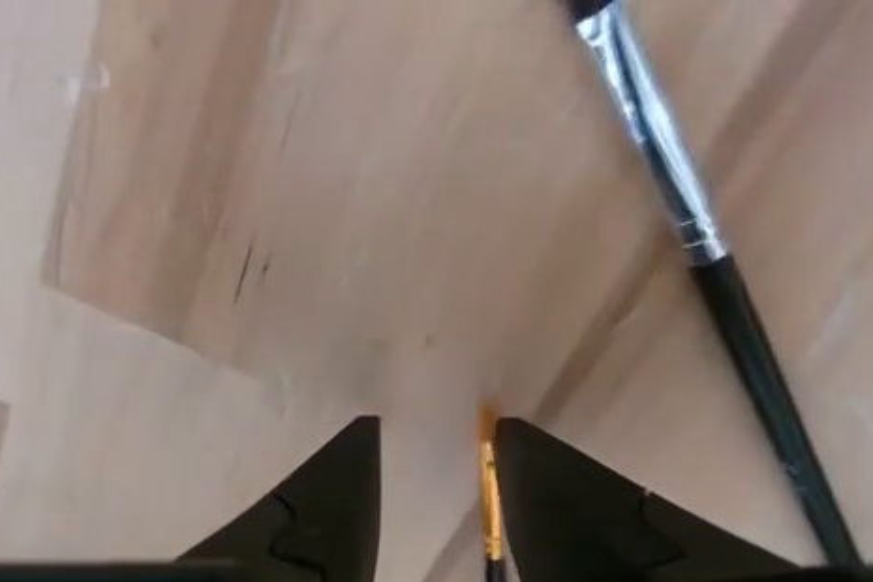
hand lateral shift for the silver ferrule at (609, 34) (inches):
right by 0.8
